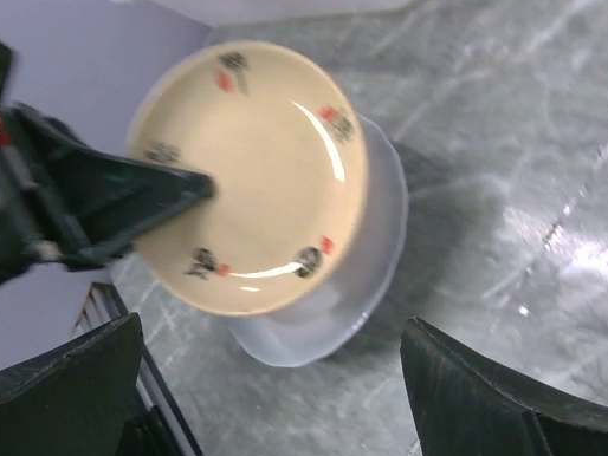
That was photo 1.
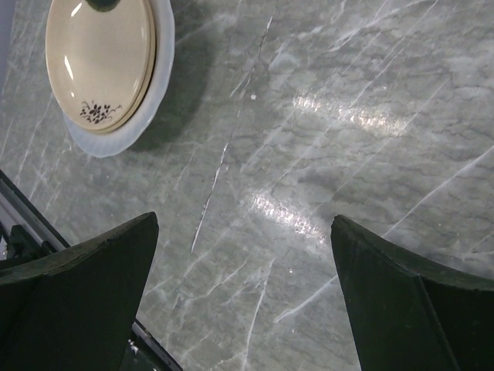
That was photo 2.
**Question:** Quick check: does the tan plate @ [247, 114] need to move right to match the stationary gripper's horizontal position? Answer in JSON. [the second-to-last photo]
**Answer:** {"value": true}

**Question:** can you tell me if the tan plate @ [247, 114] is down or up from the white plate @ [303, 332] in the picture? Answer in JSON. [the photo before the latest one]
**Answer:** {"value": "up"}

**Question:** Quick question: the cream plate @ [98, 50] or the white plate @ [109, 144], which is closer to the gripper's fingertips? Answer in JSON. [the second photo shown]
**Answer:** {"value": "white plate"}

